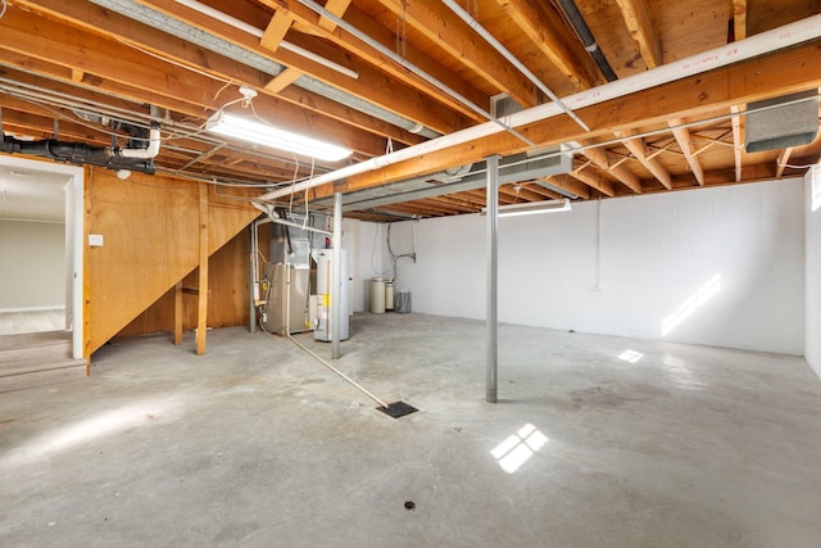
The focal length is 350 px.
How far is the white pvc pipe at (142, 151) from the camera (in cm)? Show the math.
Opposite edges: (121, 155), (159, 128)
Actual size ~ 40.8 cm
Size in pixels = sqrt((159 - 121)**2 + (155 - 128)**2) = 47 px
Depth = focal length * actual size / size in pixels = 350 * 40.8 / 47 = 303.8 cm
